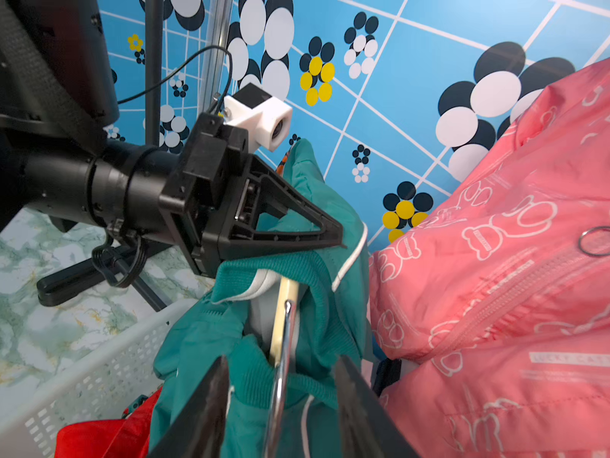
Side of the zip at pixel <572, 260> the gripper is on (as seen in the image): left
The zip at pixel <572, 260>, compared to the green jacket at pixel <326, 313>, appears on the right side in the image.
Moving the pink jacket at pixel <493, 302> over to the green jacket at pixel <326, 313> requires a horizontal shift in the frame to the left.
